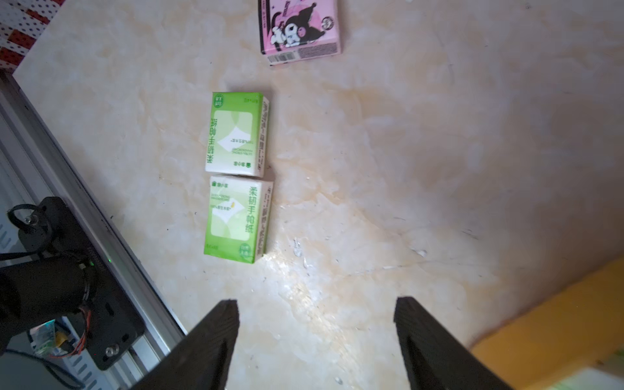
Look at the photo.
Does the yellow storage box at (557,321) need to move down or up in the image so that it reaches the pink pocket tissue pack at (299,31)?
A: up
B: down
A: up

In the picture, is the yellow storage box at (557,321) further left or further right than the pink pocket tissue pack at (299,31)?
A: left
B: right
B: right

If the gripper travels 0.1 m the way it's pointing, do its fingertips pass the point level with the pink pocket tissue pack at (299,31)?
A: No
B: Yes
A: No

